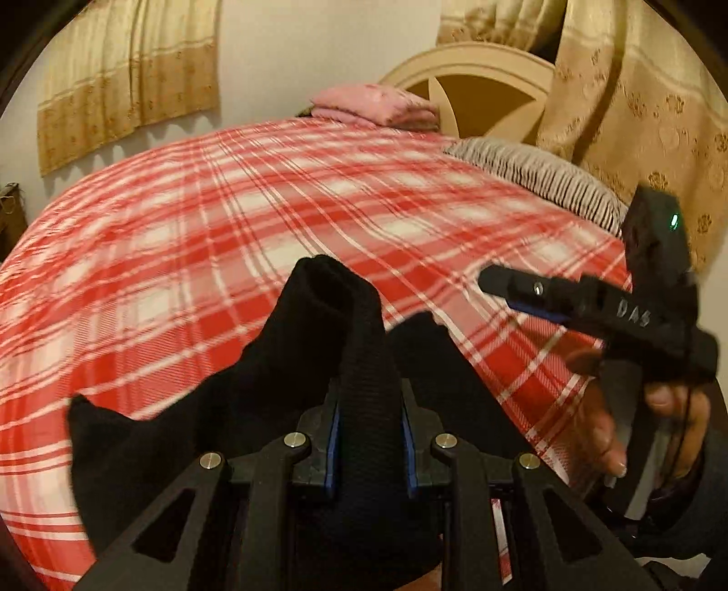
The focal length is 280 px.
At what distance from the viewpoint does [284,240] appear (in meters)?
0.329

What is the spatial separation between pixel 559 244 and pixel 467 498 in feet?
1.510

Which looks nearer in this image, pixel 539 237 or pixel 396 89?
pixel 539 237

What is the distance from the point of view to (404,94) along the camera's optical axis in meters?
0.998

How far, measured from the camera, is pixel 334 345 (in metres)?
0.144

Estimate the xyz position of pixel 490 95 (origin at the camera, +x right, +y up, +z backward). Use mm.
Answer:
(546, 968, -871)

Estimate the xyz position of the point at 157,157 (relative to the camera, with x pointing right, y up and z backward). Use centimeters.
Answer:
(-77.0, 57.5, -69.1)

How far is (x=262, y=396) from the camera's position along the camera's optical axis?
0.142m

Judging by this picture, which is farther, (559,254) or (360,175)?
(360,175)

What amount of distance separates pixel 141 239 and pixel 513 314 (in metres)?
0.508

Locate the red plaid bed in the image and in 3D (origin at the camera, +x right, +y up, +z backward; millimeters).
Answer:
[228, 218], at (-204, 139, -360)

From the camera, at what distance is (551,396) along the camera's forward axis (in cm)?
20.2

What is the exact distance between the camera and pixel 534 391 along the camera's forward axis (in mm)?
208

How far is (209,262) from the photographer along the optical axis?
0.289 m

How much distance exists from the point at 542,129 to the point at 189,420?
4.008 ft

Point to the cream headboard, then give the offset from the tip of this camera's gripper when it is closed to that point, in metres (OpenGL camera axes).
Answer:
[473,91], offset (0.495, 1.064, -0.795)

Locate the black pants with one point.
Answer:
(255, 391)

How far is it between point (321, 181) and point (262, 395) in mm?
454

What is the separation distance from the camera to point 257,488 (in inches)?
2.11

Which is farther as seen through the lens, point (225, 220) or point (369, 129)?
point (369, 129)
